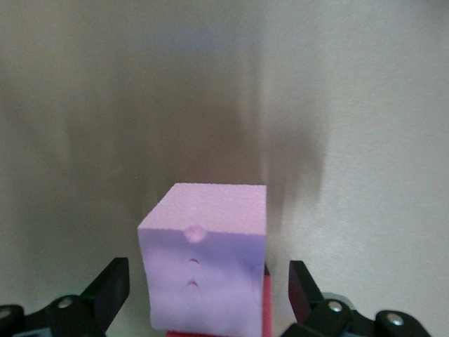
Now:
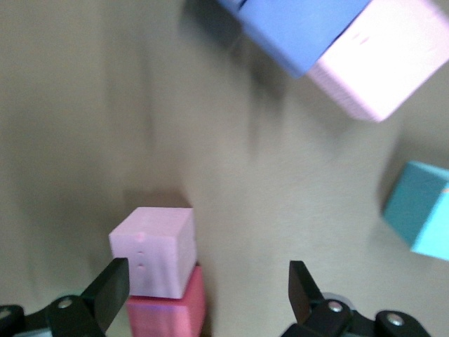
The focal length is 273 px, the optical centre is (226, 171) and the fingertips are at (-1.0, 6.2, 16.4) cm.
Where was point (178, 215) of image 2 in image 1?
[250, 197]
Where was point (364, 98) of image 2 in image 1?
out of view
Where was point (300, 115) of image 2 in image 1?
out of view
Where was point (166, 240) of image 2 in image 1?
[247, 240]
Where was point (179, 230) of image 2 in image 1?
[264, 221]
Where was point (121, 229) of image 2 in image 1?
[157, 219]
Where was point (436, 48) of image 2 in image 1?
out of view
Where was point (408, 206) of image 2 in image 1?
out of view
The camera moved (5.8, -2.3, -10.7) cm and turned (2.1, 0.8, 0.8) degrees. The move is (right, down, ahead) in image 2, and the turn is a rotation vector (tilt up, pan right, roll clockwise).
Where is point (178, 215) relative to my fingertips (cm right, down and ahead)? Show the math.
Same point in image 1: (250, 197)
Lens distortion: small
Corrected for the turn = (250, 197) rotated by (-2.1, -0.8, -0.8) degrees = (247, 207)
Parallax in x = 247 - 178 = 69 px
Pixels from centre = 247 - 226 = 21 px
Depth = (focal length * move right - pixels from centre * move ahead) / parallax = (273 * 5.8 - 21 * (-10.7)) / 69 = (1583.4 - (-224.7)) / 69 = 1808.1 / 69 = 26.2 cm
Right of the camera = (x - centre x) * depth / focal length = (178 - 226) * 26.2 / 273 = -4.6 cm
Down from the camera = (y - centre y) * depth / focal length = (215 - 171) * 26.2 / 273 = 4.2 cm
From the fingertips = (right, down, depth) - fingertips = (-4.6, 4.2, 26.2) - (-1.0, 6.2, 16.4) = (-3.6, -2.0, 9.8) cm
If I closed now, would that point be between the fingertips? no
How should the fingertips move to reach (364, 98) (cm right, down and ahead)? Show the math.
Same point in image 1: out of view, so can't triangulate
Depth ~ 17.7 cm
Right of the camera = (x - centre x) * depth / focal length = (364 - 226) * 17.7 / 273 = 8.9 cm
Down from the camera = (y - centre y) * depth / focal length = (98 - 171) * 17.7 / 273 = -4.7 cm
From the fingertips = (right, down, depth) - fingertips = (8.9, -4.7, 17.7) - (-1.0, 6.2, 16.4) = (9.9, -10.9, 1.3) cm
If I closed now, would that point be between the fingertips? no
